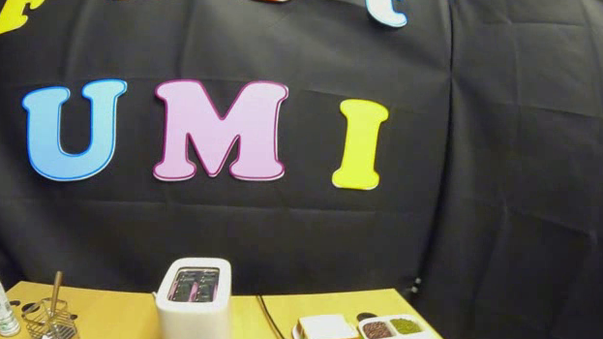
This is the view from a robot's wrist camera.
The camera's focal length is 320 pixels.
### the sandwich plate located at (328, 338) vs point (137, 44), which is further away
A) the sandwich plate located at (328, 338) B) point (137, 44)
B) point (137, 44)

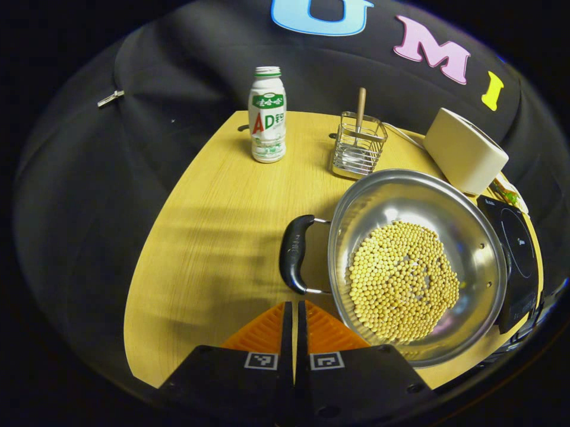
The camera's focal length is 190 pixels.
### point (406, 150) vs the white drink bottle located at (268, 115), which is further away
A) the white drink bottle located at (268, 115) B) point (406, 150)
B) point (406, 150)

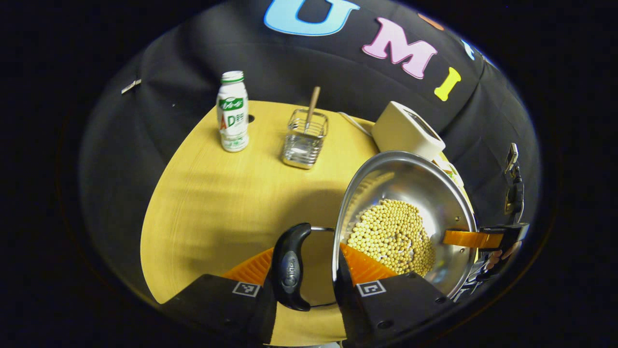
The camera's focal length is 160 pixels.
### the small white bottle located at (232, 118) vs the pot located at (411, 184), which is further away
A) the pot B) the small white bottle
B) the small white bottle

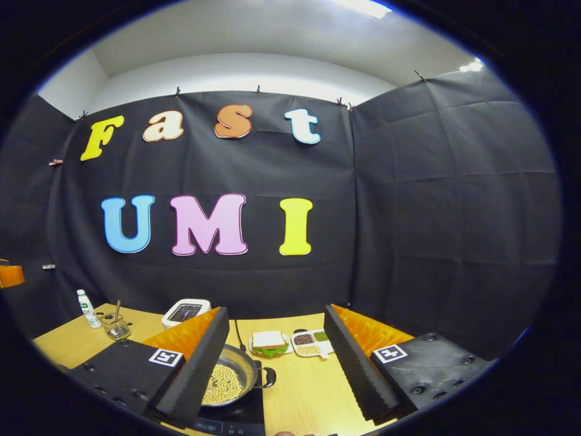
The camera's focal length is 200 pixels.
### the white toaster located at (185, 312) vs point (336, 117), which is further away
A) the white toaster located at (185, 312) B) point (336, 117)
B) point (336, 117)

